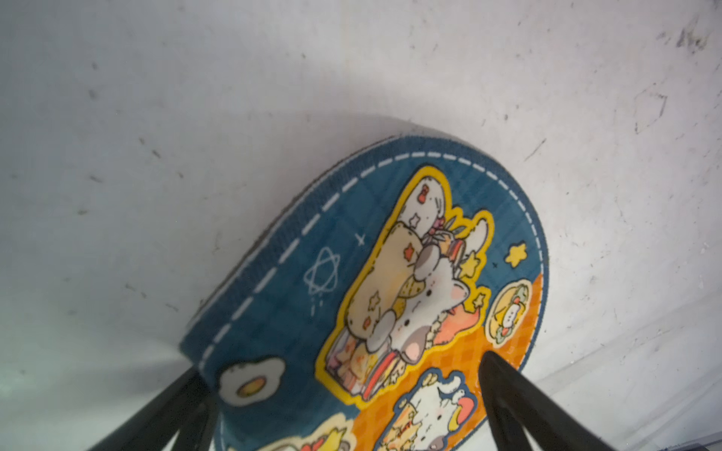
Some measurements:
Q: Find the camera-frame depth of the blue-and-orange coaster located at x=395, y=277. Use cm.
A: 10.0
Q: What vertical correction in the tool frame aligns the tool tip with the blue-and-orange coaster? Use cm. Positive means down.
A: -2.4
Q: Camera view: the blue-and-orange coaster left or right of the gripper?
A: right
